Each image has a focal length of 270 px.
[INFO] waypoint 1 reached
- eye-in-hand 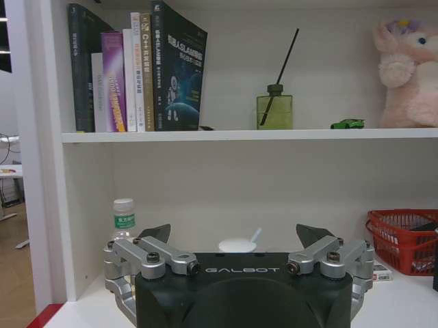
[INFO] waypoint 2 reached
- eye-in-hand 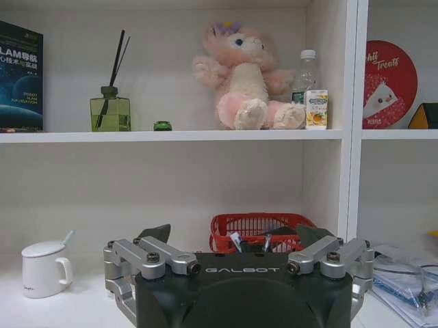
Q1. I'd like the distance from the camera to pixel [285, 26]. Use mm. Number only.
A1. 710

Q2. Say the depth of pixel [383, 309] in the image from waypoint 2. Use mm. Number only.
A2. 517

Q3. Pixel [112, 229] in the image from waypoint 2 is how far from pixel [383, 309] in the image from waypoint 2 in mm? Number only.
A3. 687

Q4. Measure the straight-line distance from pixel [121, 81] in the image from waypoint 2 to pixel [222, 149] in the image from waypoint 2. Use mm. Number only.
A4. 332

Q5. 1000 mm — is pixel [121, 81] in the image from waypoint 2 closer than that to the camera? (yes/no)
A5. Yes.

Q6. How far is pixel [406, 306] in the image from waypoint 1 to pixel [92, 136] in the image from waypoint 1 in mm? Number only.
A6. 695

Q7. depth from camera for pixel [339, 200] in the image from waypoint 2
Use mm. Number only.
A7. 526

